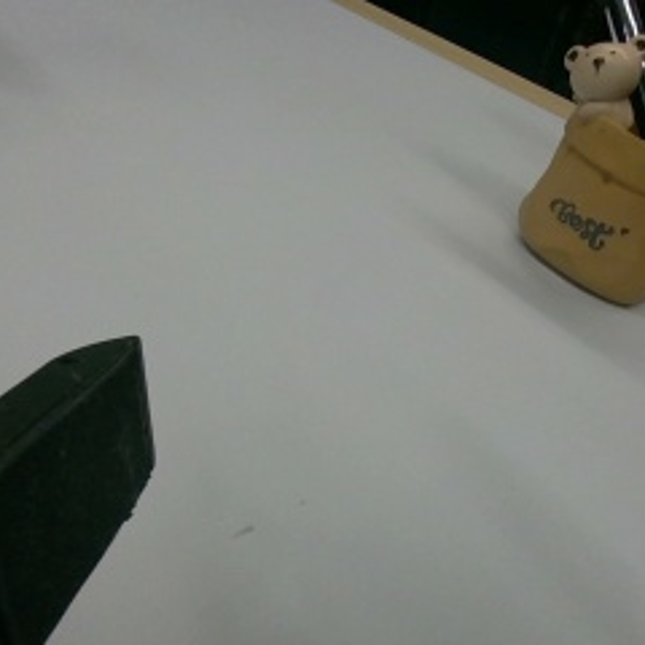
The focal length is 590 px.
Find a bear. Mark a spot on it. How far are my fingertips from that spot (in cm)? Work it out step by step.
Where the fingertips would meet: at (429, 355), depth ≈ 11.2 cm
Bear: at (603, 65), depth ≈ 23.5 cm
Forward = object depth - fingertip depth = 23.5 - 11.2 = 12.3 cm
Right of the fingertips ≈ 8.0 cm
Down from the fingertips ≈ -11.0 cm
Straight-line distance = sqrt(forward^2 + right^2 + down^2) = sqrt(12.3^2 + 8.0^2 + (-11.0)^2) = 18.3 cm
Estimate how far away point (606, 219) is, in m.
0.256
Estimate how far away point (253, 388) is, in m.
0.206
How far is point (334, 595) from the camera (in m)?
0.158
